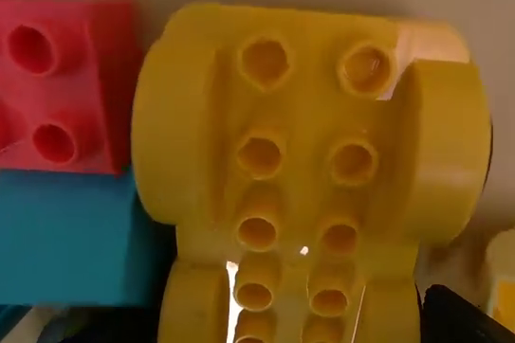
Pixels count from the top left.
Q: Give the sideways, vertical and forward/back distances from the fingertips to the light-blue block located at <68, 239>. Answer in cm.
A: Left: 4cm, up: 3cm, back: 1cm
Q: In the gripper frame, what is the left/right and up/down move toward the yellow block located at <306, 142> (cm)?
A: Right: 0cm, up: 5cm
